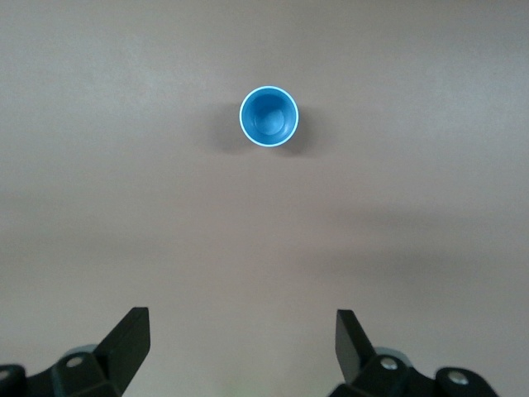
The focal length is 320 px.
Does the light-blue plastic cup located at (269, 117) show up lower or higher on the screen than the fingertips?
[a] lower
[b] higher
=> b
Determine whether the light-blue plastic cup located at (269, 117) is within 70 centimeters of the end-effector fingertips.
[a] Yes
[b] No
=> a
